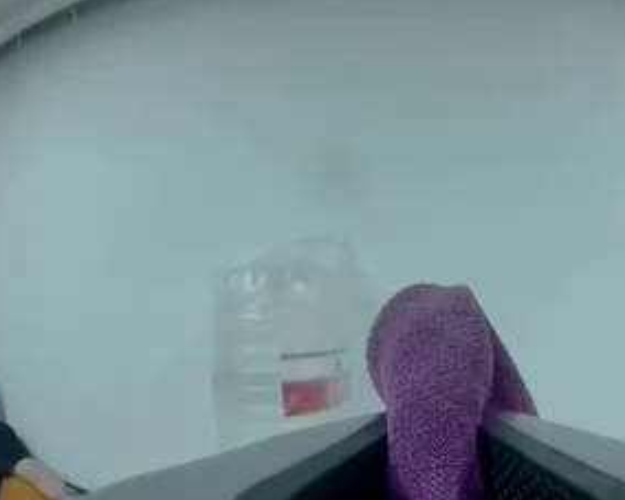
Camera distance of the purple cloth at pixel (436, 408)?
Around 3.3 inches

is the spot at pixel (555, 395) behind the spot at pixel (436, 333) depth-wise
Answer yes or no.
Yes

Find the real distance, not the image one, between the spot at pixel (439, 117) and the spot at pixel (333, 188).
Around 15.0 inches

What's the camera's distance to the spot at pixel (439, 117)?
Around 35.3 inches

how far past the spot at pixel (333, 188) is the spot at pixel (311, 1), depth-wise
Around 8.1 inches

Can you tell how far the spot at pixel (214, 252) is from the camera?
Around 39.5 inches

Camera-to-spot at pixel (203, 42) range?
Around 48.6 inches

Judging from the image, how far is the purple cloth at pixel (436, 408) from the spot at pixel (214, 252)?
Around 38.3 inches

